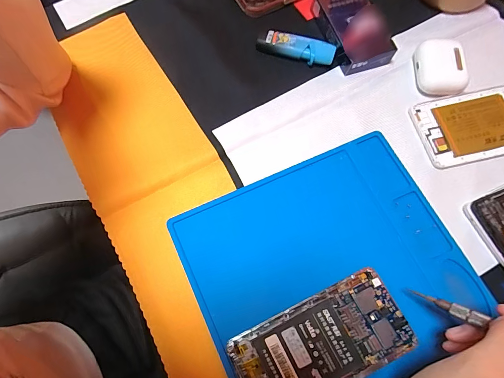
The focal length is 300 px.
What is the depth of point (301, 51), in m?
0.310
